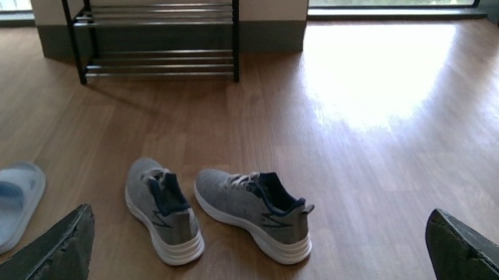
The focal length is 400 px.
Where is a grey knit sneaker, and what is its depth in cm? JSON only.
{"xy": [253, 202], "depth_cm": 71.4}
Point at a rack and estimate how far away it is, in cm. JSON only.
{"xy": [202, 61], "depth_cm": 144.0}
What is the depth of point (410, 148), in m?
0.969
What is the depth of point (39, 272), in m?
0.074
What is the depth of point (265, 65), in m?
1.400
